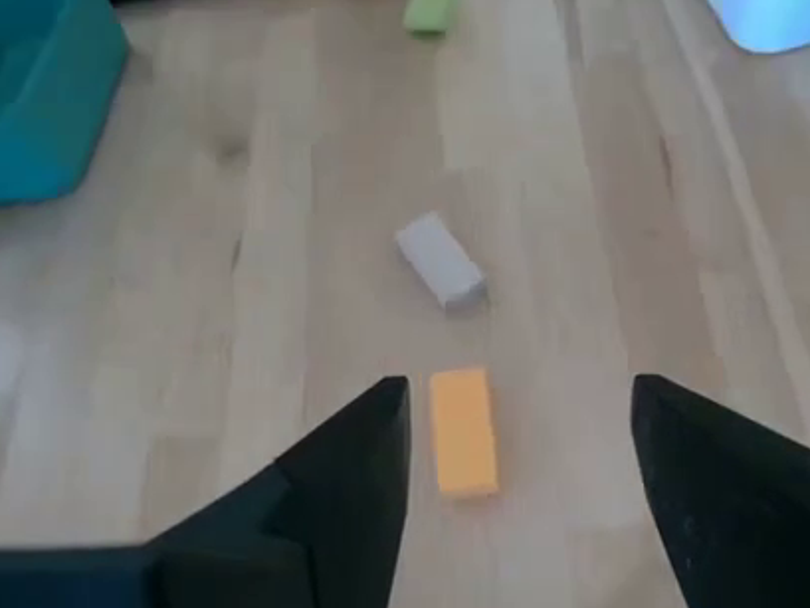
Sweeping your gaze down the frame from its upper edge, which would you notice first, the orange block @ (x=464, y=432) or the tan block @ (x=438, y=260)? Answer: the tan block
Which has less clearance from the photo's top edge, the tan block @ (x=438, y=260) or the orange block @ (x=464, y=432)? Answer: the tan block
